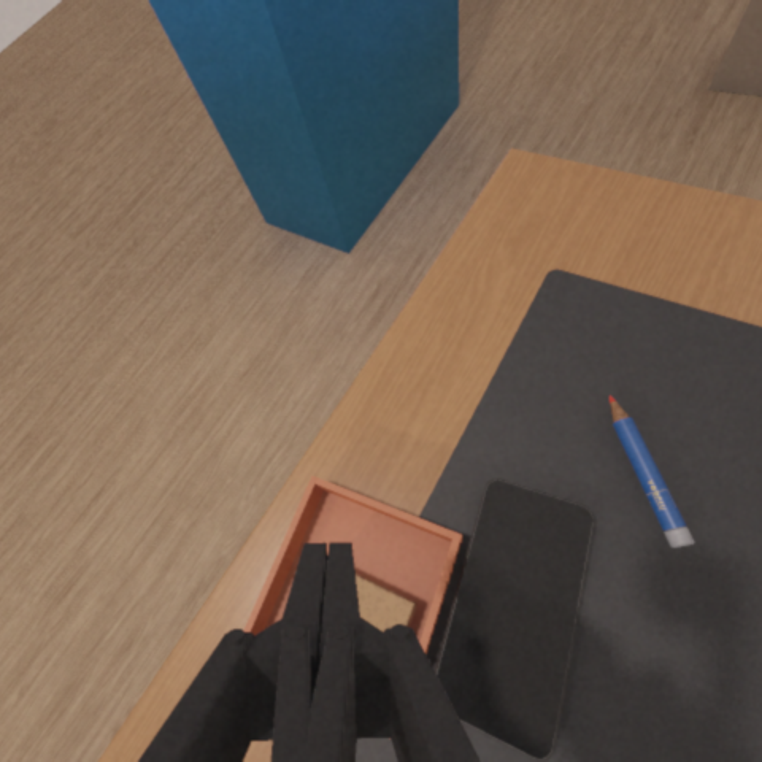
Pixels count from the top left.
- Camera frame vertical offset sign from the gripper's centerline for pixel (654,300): up
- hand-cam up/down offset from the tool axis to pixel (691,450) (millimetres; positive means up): 5
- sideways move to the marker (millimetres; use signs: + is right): 207
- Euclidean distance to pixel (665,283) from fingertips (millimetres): 367
